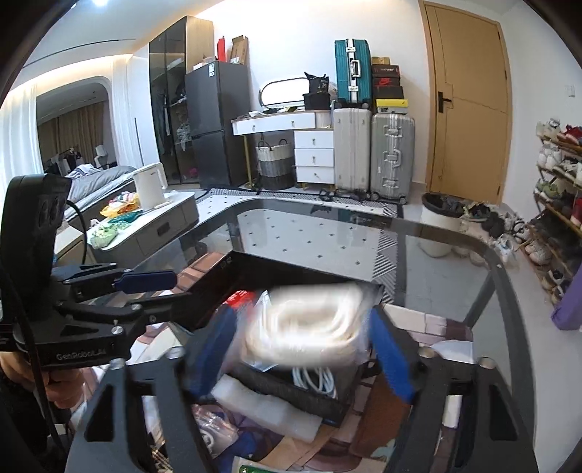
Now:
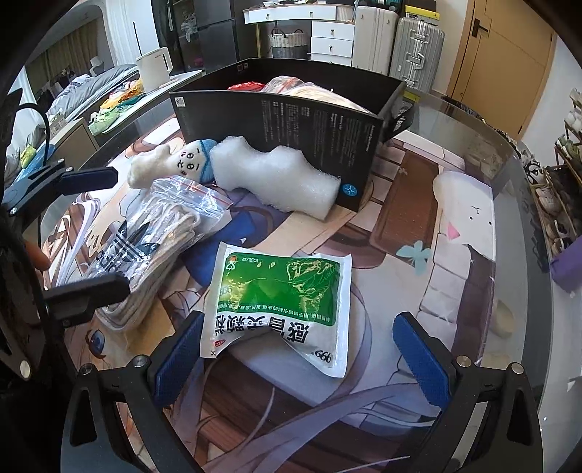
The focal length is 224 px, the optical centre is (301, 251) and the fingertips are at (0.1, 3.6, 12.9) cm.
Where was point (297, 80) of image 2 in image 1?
[279, 299]
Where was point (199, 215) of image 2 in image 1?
[211, 437]
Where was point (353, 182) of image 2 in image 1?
[332, 419]
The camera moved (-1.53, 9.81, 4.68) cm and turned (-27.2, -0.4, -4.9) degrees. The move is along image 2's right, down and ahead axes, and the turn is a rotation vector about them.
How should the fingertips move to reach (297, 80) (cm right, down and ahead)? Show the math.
Match in image 1: (279, 299)
Lens distortion: too large to triangulate
Depth ≈ 15.3 cm
Right of the camera ≈ -0.4 cm
Down from the camera ≈ -14.9 cm
Offset = (right, down, depth) - fingertips = (-0.4, -14.9, 15.3) - (0.1, 3.6, 12.9) = (-0.5, -18.5, 2.4) cm
Between the fingers? no
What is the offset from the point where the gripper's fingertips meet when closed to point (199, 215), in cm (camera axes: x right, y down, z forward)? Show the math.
Match in image 1: (211, 437)
Lens distortion: too large to triangulate
Depth ≈ 13.3 cm
Right of the camera ≈ -6.7 cm
Down from the camera ≈ -2.4 cm
Offset = (right, down, depth) - fingertips = (-6.7, -2.4, 13.3) - (0.1, 3.6, 12.9) = (-6.8, -6.0, 0.4) cm
Between the fingers? no
